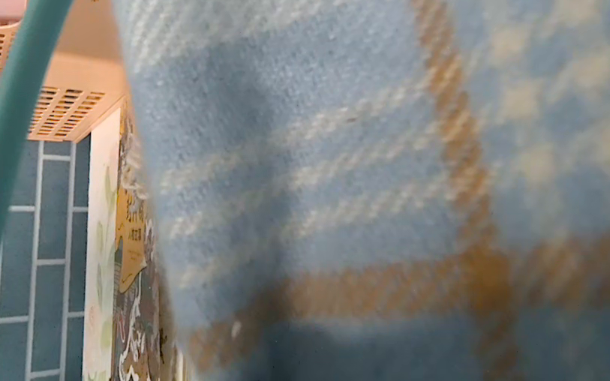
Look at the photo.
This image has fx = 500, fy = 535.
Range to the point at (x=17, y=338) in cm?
59.3
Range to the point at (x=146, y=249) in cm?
32.2
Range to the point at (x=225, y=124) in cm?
8.2
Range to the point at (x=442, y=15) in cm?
7.3
